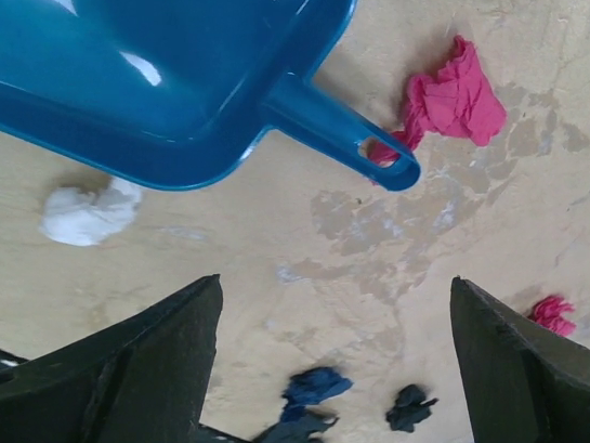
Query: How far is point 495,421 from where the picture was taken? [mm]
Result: 97 mm
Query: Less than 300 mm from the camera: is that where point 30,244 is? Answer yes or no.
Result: yes
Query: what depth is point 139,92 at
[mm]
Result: 177 mm
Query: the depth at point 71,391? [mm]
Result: 76 mm
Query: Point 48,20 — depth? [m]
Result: 0.155 m
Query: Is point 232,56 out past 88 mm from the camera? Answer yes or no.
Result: yes
